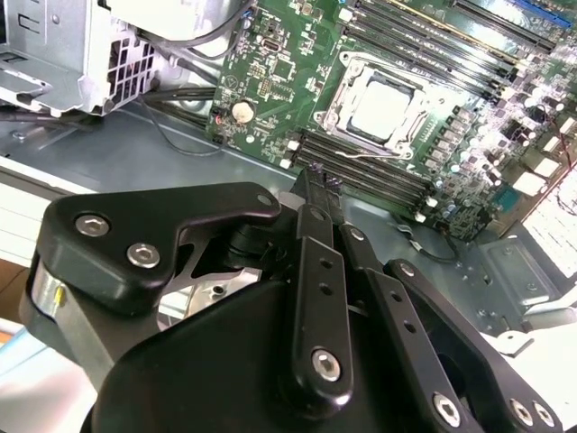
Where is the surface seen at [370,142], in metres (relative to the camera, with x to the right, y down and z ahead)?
(0.078, -0.067, 0.333)

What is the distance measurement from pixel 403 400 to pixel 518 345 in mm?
248

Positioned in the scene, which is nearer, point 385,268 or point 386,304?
point 386,304

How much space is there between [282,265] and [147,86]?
11.72 inches

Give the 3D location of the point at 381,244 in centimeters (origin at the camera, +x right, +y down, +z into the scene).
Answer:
(8.8, 2.7, 33.2)

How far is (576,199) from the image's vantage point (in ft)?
0.934

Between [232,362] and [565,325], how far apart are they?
27.6 cm

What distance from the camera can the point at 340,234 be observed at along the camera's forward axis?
122 mm

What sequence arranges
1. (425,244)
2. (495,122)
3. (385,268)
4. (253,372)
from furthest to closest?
(425,244), (495,122), (385,268), (253,372)

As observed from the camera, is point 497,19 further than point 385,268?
Yes

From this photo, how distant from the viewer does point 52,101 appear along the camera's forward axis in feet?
0.681

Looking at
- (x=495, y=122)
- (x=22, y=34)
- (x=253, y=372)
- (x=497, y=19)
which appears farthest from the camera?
(x=495, y=122)

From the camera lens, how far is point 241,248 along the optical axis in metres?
0.108

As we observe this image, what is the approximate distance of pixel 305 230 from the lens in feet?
0.353

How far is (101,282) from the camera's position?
6.8 cm

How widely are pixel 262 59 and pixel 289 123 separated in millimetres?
60

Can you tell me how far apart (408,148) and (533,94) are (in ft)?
0.352

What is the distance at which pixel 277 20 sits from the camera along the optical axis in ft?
0.959

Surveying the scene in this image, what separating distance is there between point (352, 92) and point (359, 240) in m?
0.224

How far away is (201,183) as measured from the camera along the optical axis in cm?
29.5

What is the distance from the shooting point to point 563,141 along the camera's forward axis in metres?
0.306

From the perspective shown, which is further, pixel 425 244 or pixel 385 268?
pixel 425 244

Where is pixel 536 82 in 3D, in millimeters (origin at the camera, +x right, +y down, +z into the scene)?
(210, -111, 297)
